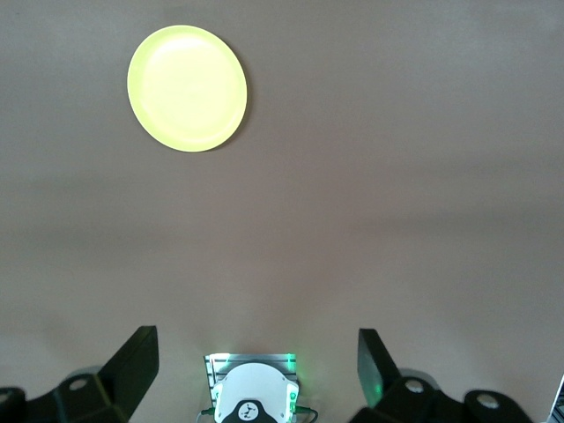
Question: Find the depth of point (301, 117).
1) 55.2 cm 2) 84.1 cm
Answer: 1) 55.2 cm

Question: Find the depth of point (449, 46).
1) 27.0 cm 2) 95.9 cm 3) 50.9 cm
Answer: 3) 50.9 cm

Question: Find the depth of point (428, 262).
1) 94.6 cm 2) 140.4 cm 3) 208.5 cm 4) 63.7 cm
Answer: 4) 63.7 cm

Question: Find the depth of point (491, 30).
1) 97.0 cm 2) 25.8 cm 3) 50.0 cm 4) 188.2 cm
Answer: 3) 50.0 cm

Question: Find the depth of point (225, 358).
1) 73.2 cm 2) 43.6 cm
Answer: 1) 73.2 cm

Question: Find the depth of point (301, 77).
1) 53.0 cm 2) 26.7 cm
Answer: 1) 53.0 cm

